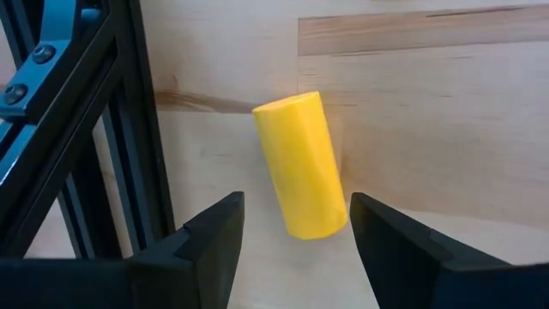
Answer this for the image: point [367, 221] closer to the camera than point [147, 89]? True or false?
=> true
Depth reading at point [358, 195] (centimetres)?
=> 10
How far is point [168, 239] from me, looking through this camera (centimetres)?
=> 7
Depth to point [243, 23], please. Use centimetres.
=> 13
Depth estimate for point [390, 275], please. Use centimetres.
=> 8
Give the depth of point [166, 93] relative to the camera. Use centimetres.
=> 15
